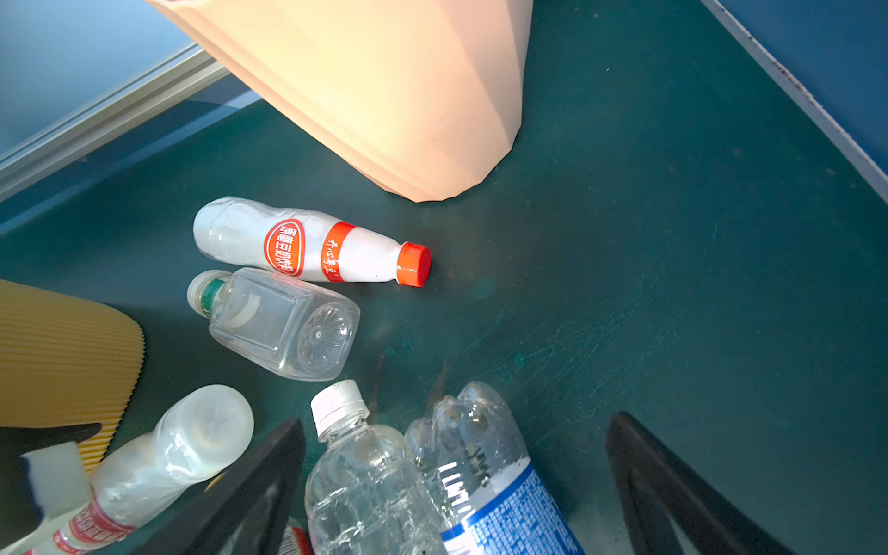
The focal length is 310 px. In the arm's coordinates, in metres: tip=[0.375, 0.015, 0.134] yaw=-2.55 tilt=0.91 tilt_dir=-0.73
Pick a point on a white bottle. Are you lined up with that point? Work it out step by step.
White bottle: at (294, 241)
Spot straight below the gripper: (488, 417)
Error right in the picture ≈ -0.142 m
Error up in the picture ≈ 0.112 m
Picture right, in the arm's axes = (cos(yaw), sin(yaw)) = (cos(-2.55), sin(-2.55)) = (-0.830, -0.558)
Picture up, in the arm's axes = (-sin(yaw), cos(yaw)) = (0.558, -0.830)
Move = error right × picture right + error up × picture up = -0.142 × (-0.830, -0.558) + 0.112 × (0.558, -0.830) = (0.180, -0.014) m
Target = tip + move = (0.375, 0.015) + (0.180, -0.014) = (0.555, 0.001) m
Distance to move = √(0.180² + (-0.014)²) = 0.181 m
Lined up (within 0.02 m)? 0.181 ≥ 0.02, so no
